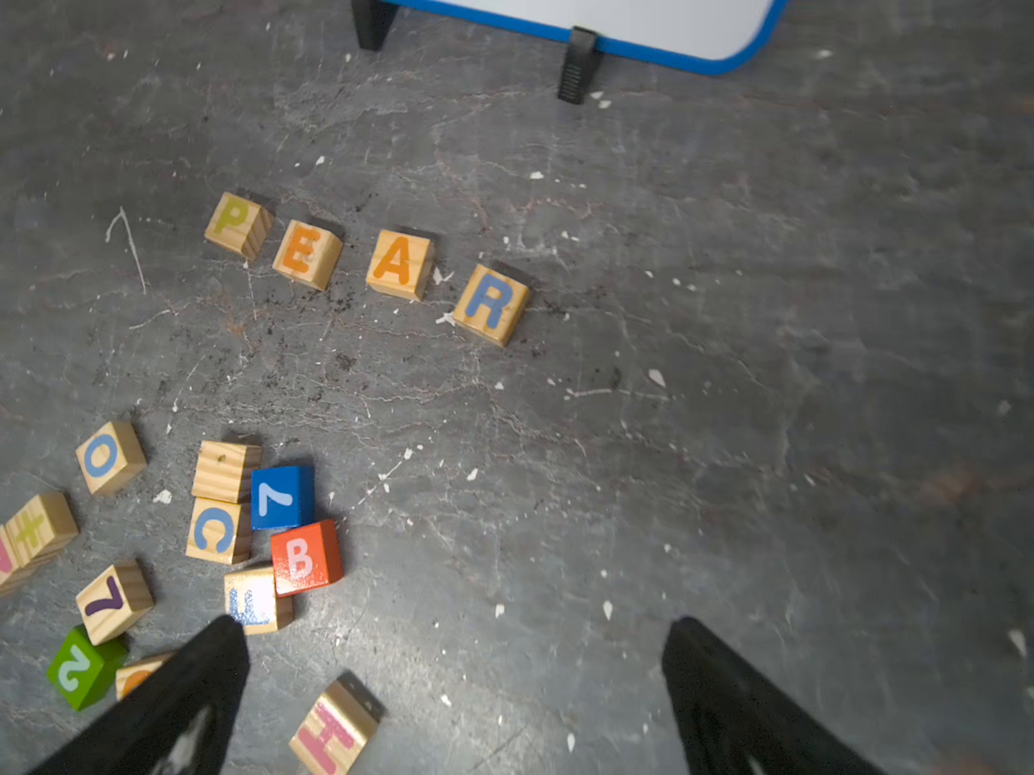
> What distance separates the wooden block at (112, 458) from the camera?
about 25.6 cm
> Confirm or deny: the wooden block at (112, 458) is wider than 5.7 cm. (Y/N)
N
